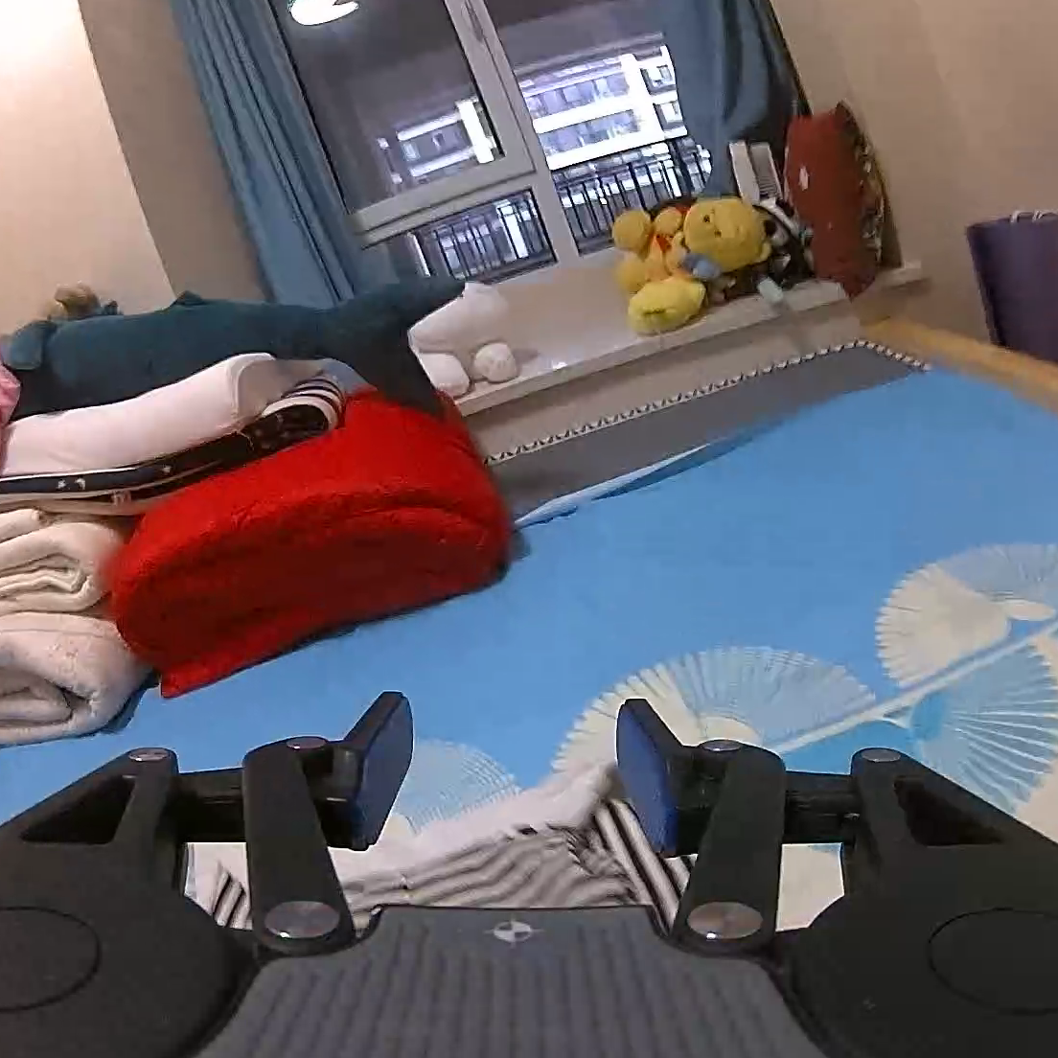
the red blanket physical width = 26cm
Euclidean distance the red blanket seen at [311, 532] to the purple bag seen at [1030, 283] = 126cm
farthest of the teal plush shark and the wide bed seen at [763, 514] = the teal plush shark
